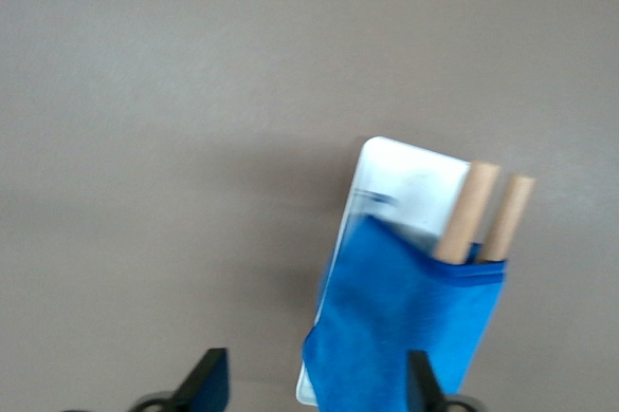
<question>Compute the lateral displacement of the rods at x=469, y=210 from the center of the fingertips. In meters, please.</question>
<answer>right 0.076</answer>
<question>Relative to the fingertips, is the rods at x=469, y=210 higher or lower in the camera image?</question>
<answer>higher</answer>
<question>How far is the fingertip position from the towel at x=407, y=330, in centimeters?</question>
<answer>8.1</answer>
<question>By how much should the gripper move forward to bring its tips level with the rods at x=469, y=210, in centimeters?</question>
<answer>5.3</answer>
